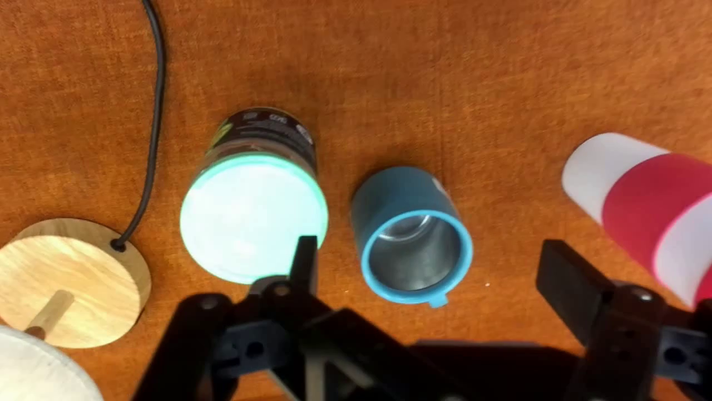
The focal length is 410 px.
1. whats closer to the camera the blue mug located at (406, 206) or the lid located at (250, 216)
lid
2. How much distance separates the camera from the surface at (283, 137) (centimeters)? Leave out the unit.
27
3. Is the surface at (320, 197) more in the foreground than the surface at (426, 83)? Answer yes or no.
Yes
